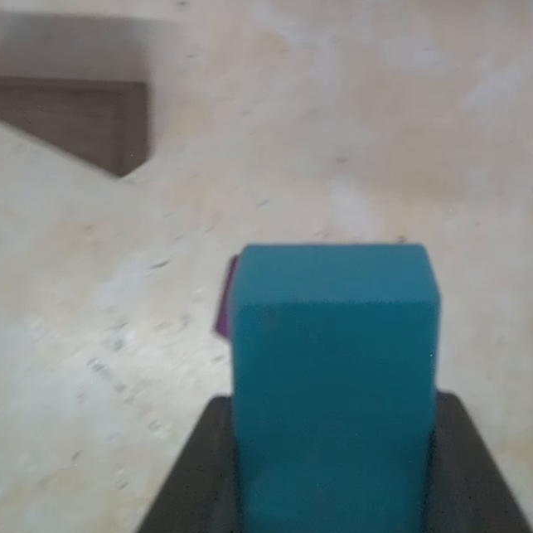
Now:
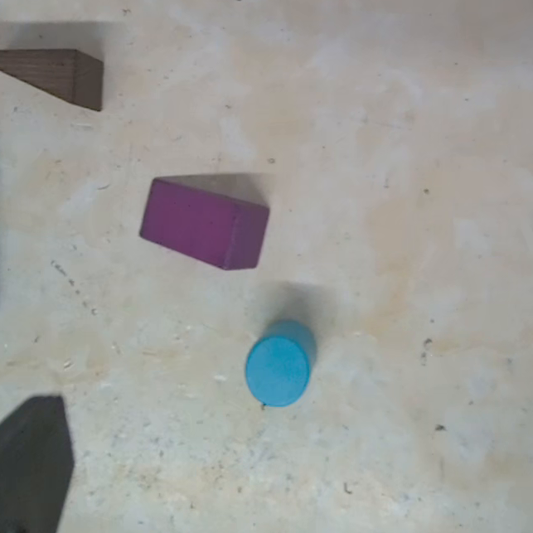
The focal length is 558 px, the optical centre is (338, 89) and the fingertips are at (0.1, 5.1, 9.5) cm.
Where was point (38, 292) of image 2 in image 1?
[75, 397]
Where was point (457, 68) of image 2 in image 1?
out of view
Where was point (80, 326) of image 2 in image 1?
[136, 441]
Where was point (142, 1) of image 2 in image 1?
out of view
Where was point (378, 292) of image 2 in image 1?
out of view
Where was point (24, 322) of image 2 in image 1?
[58, 434]
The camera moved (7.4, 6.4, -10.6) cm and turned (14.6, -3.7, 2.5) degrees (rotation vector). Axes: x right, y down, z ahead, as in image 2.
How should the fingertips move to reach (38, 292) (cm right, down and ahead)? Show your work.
Match in image 1: (75, 397)
Lens distortion: small
Without the rotation = (75, 397) rotated by (-14.6, 3.7, -2.5) degrees = (89, 617)
Disparity in y = 617 − 292 = 325 px
Pixels from centre = 617 − 89 = 528 px
Depth = (focal length × move down − pixels from centre × move ahead) / disparity = (558 × 6.4 − 528 × (-10.6)) / 325 = (3571.2 − (-5596.8)) / 325 = 9168 / 325 = 28.2 cm
Right of the camera ≈ -15.2 cm
Down from the camera ≈ 9.5 cm
Offset = (right, down, depth) − fingertips = (-15.2, 9.5, 28.2) − (0.1, 5.1, 9.5) = (-15.3, 4.4, 18.7) cm
Is that point where the fingertips would close? no
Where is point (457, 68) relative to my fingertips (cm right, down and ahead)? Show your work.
Match in image 1: out of view, so can't triangulate
Depth by eye ≈ 28.8 cm
Right of the camera = (x − centre x) × depth / focal length = (457 − 338) × 28.8 / 558 = 6.1 cm
Down from the camera = (y − centre y) × depth / focal length = (68 − 89) × 28.8 / 558 = -1.1 cm
Offset = (right, down, depth) − fingertips = (6.1, -1.1, 28.8) − (0.1, 5.1, 9.5) = (6.0, -6.2, 19.3) cm
Is that point where the fingertips would close? no
